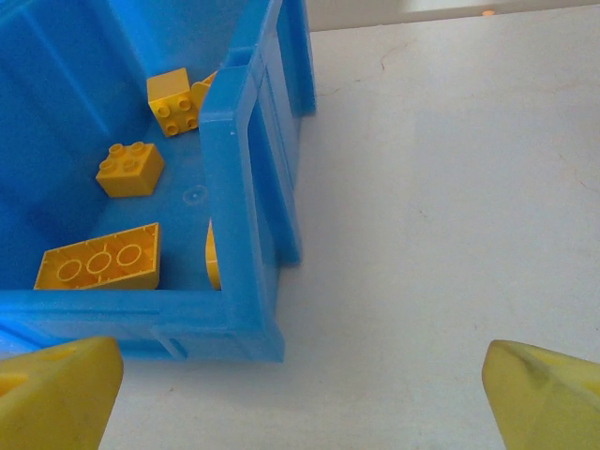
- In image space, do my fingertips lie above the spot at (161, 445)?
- Yes.
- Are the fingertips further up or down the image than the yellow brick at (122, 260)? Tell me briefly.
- In the image, the fingertips appear further down.
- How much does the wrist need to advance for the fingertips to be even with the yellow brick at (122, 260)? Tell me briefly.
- 9.2 centimeters in the pointing direction.
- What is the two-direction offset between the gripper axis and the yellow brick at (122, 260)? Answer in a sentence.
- Move the gripper 9.4 centimeters to the left and 3.0 centimeters down.
